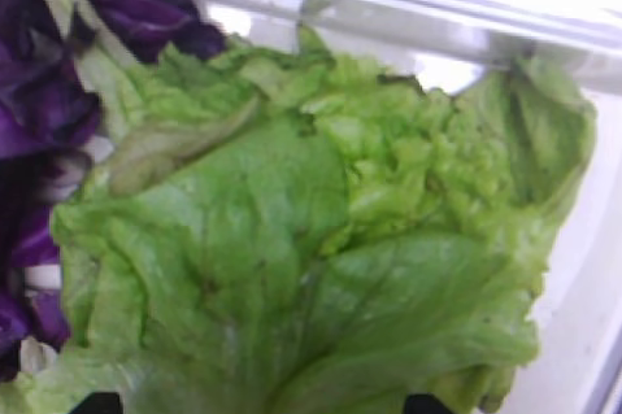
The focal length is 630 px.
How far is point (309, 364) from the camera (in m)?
0.13
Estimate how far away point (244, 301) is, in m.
0.12
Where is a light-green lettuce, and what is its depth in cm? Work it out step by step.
Position in the image: (300, 275)
Opposite edges: (61, 251), (536, 334)
Apparent size = √((536 − 61)² + (334 − 251)²) = 482 px
True size ≈ 9.2 cm
Depth = focal length × true size / apparent size = 630 × 9.2 / 482 = 12.0 cm
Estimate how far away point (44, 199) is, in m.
0.15
